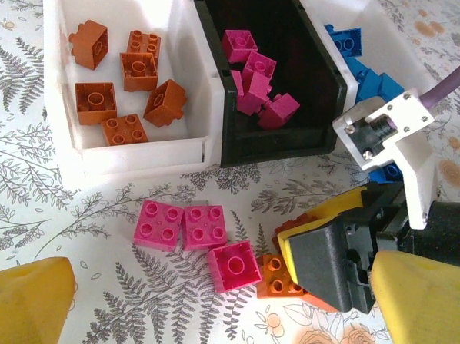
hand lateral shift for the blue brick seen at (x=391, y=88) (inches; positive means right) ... 7.3
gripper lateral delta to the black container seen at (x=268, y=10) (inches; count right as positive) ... 2.1
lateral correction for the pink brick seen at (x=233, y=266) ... right
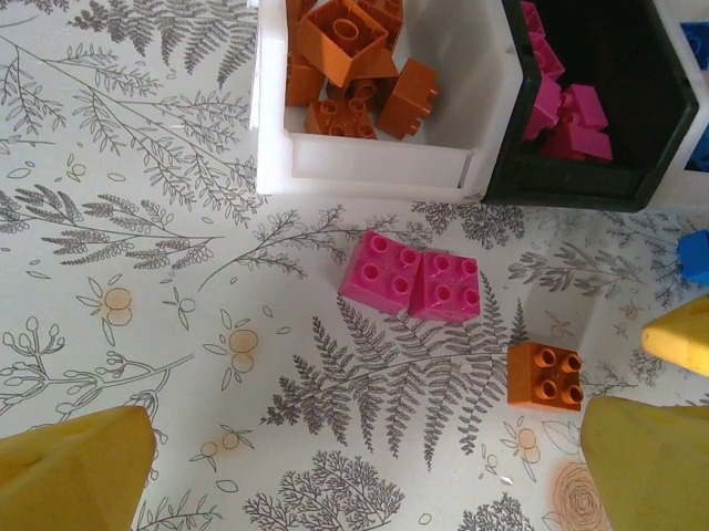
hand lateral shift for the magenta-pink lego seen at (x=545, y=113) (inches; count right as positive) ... 4.5
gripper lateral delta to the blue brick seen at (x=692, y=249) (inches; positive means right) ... 9.1
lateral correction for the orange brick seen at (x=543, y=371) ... right
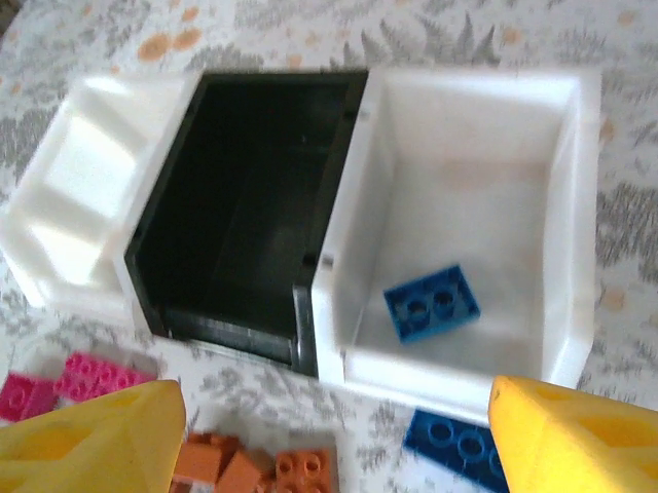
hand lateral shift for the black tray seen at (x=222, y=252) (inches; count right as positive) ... -3.3
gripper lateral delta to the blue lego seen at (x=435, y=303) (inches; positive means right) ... 2.4
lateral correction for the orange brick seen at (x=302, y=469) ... left
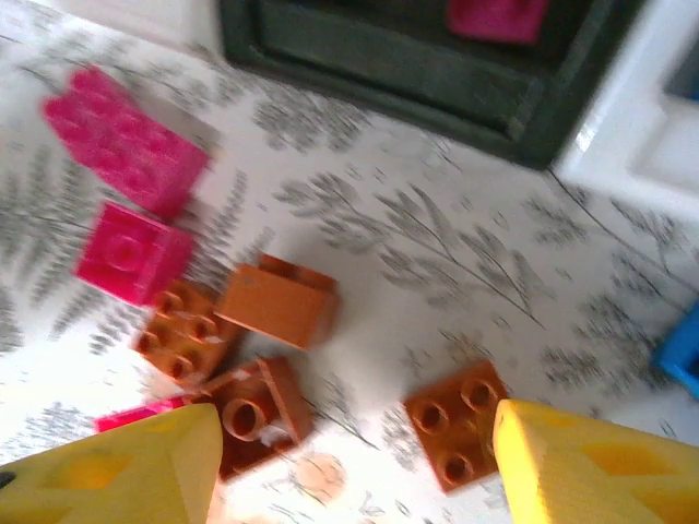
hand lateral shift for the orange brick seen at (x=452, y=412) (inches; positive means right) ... 1.2
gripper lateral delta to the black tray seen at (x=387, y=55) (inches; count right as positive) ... 0.4
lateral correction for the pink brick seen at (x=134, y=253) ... left
